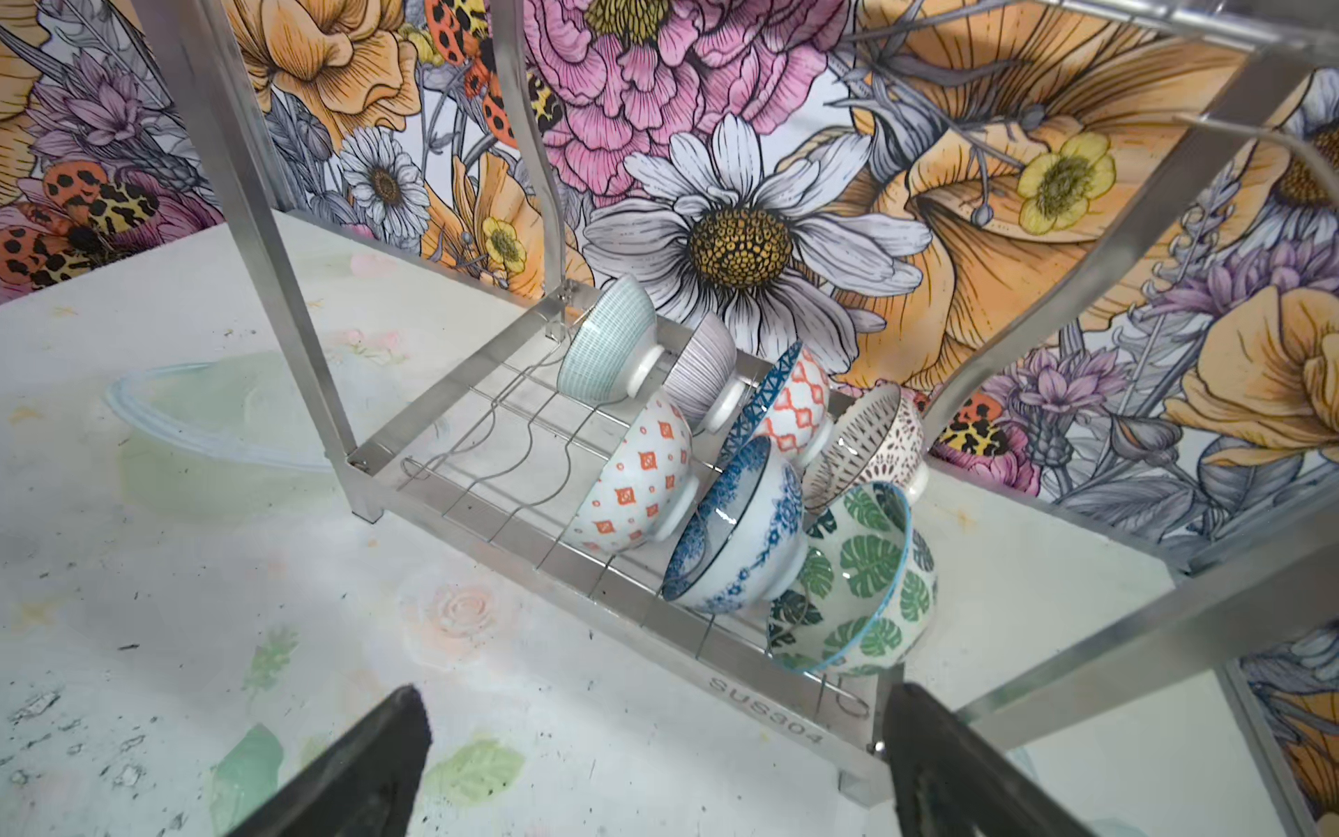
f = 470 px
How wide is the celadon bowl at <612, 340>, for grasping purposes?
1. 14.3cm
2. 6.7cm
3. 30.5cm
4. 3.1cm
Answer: 2
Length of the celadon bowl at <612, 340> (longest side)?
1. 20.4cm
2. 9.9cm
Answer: 2
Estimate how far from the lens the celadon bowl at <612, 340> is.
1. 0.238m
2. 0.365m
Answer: 2
